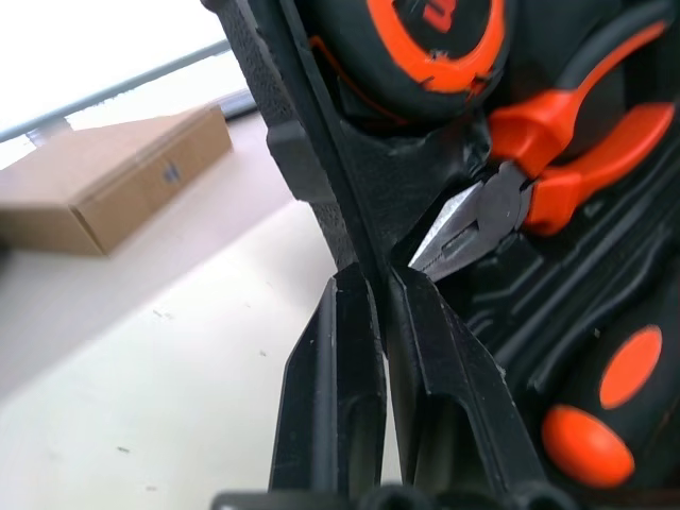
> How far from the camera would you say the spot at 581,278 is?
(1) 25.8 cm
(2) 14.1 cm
(2)
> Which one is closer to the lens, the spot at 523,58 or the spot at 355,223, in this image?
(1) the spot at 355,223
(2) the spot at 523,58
(1)
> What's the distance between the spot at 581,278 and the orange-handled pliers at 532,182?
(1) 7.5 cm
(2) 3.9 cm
(2)
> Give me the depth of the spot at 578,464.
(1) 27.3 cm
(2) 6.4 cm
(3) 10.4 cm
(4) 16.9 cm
(3)
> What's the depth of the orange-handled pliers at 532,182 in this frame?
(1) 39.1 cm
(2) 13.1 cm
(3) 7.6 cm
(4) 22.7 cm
(2)
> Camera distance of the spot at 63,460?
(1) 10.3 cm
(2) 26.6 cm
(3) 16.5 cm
(3)
